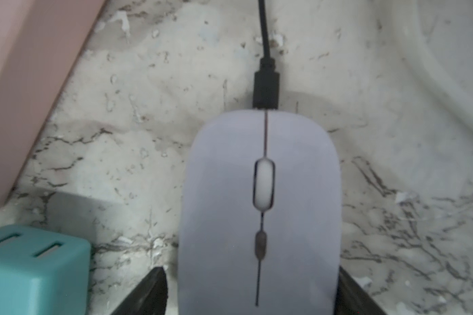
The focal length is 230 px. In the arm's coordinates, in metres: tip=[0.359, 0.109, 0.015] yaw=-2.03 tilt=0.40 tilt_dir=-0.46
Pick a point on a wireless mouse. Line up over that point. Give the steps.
Wireless mouse: pixel (260, 232)
Where the gripper would land: (241, 282)
Gap right in the picture ≈ 0.005 m
Gap up in the picture ≈ 0.027 m
Picture right, in the arm's axes = (cos(yaw), sin(yaw)) = (cos(-2.03), sin(-2.03)) = (-0.443, -0.896)
Picture up, in the arm's axes = (-sin(yaw), cos(yaw)) = (0.896, -0.443)
Move = gap right × picture right + gap up × picture up = 0.005 × (-0.443, -0.896) + 0.027 × (0.896, -0.443) = (0.022, -0.016) m
New position = tip + move = (0.359, 0.109) + (0.022, -0.016) = (0.381, 0.093) m
Distance to move = √(0.022² + (-0.016)²) = 0.027 m
Already lined up (within 0.02 m)? 0.027 ≥ 0.02, so no
